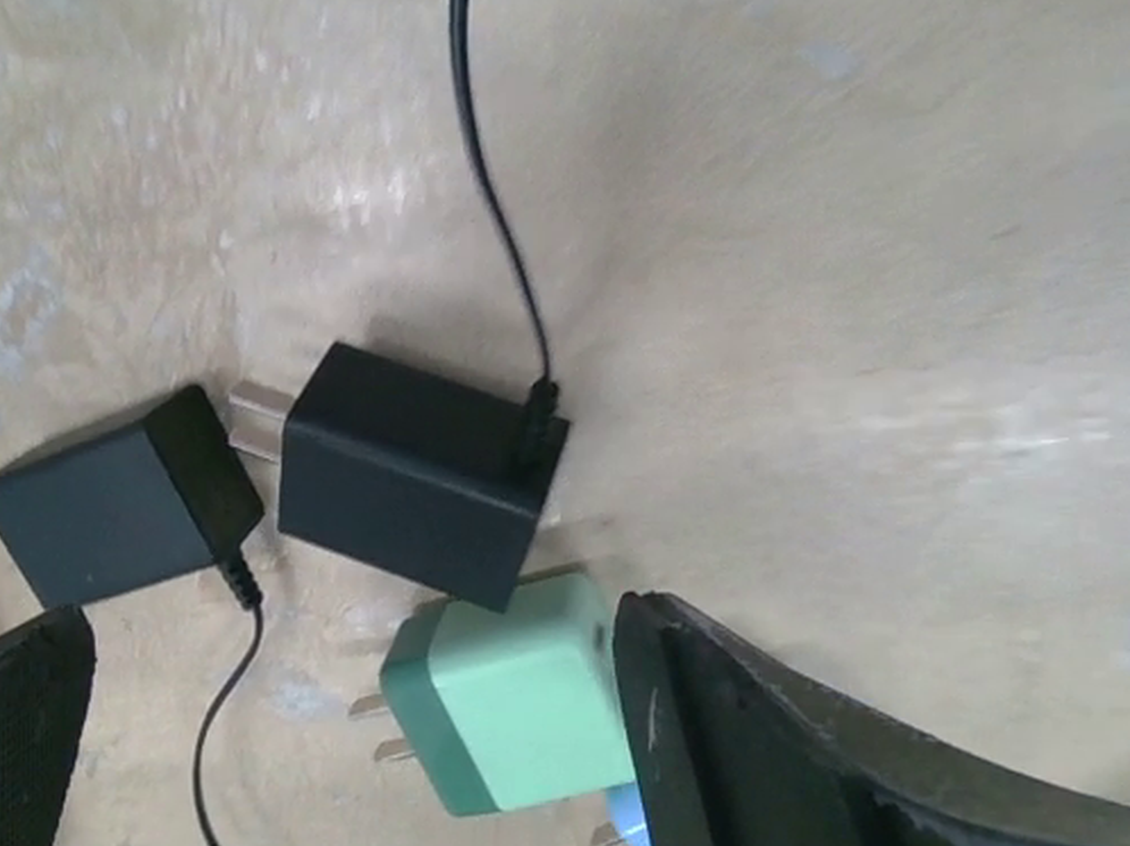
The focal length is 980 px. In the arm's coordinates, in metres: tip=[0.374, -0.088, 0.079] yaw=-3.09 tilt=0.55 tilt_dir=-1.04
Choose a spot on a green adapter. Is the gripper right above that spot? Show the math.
Green adapter: pixel (511, 690)
Where the gripper would land: (422, 524)
Offset right in the picture: about 0.017 m
Offset up in the picture: about -0.037 m
Picture right, in the arm's axes = (cos(yaw), sin(yaw)) = (cos(-3.09), sin(-3.09)) = (-0.999, -0.052)
Picture up, in the arm's axes = (-sin(yaw), cos(yaw)) = (0.052, -0.999)
Move = offset right * picture right + offset up * picture up = 0.017 * (-0.999, -0.052) + (-0.037) * (0.052, -0.999) = (-0.019, 0.036) m
Target = tip + move = (0.374, -0.088) + (-0.019, 0.036) = (0.355, -0.052) m
Distance to move = sqrt((-0.019)^2 + 0.036^2) = 0.041 m
Lined up (within 0.02 m)? 0.041 >= 0.02, so no
